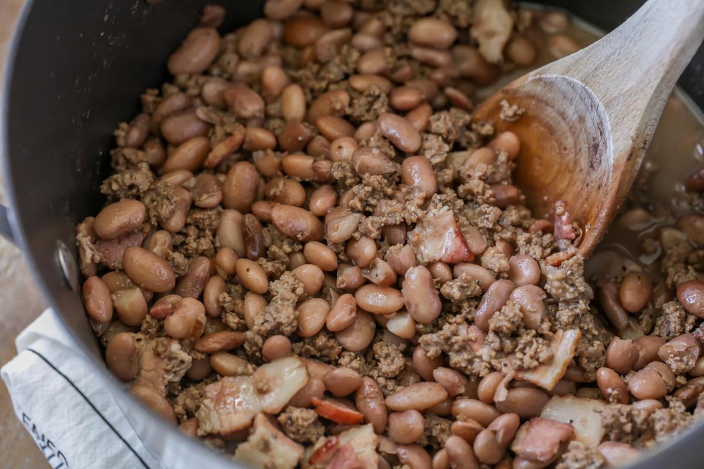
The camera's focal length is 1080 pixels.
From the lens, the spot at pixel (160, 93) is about 360 mm away.
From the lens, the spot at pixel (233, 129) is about 347 mm away.
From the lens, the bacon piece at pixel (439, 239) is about 318 mm away.
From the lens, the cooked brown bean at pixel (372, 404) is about 297 mm away.
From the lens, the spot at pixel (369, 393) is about 299 mm away.
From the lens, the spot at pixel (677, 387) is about 305 mm away.
